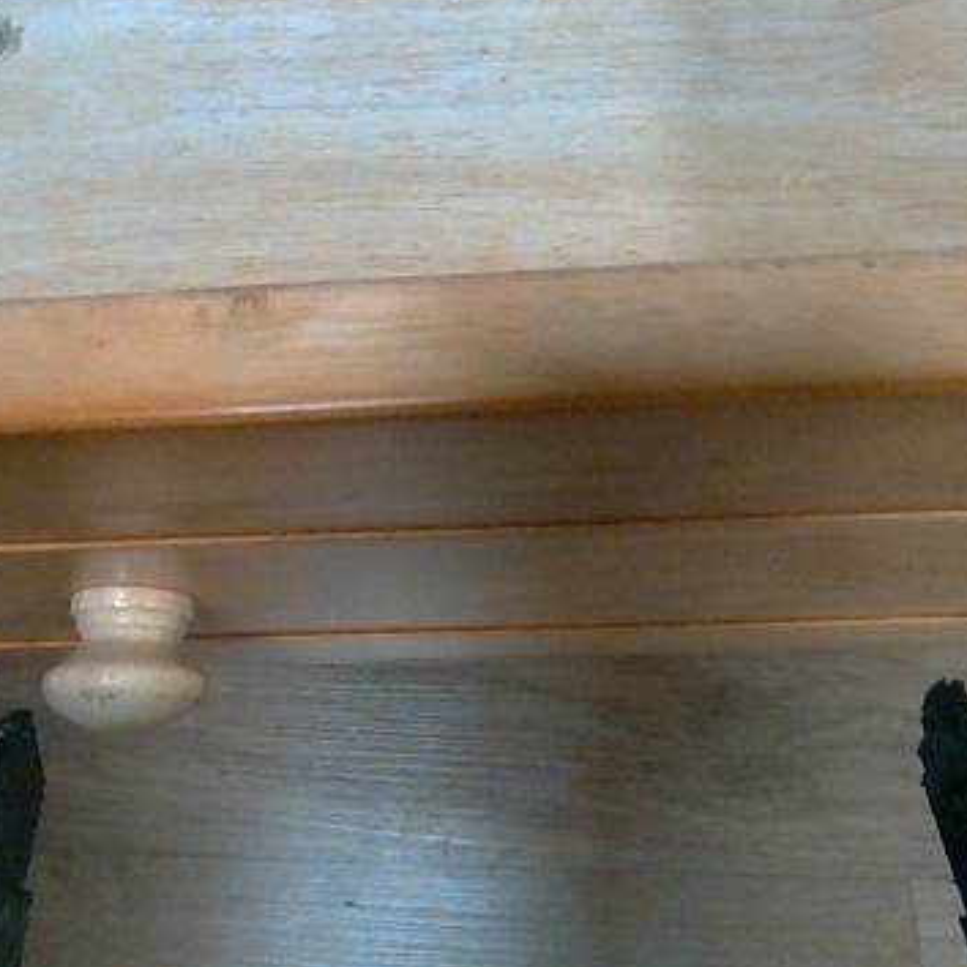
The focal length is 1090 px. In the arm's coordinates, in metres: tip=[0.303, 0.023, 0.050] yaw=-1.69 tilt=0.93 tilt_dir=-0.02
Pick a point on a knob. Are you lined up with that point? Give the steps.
Knob: pixel (121, 681)
Where the gripper would land, going straight down: (504, 908)
Gap right in the image ≈ -0.051 m
Gap up in the image ≈ 0.018 m
Image right, in the arm's axes = (cos(yaw), sin(yaw)) = (cos(-1.69), sin(-1.69)) = (-0.119, -0.993)
Image up, in the arm's axes = (-sin(yaw), cos(yaw)) = (0.993, -0.119)
Move = gap right · image right + gap up · image up = -0.051 · (-0.119, -0.993) + 0.018 · (0.993, -0.119) = (0.024, 0.049) m
Target = tip + move = (0.303, 0.023) + (0.024, 0.049) = (0.327, 0.072) m
Length of the move = √(0.024² + 0.049²) = 0.055 m
Lined up (within 0.02 m)? 0.055 ≥ 0.02, so no
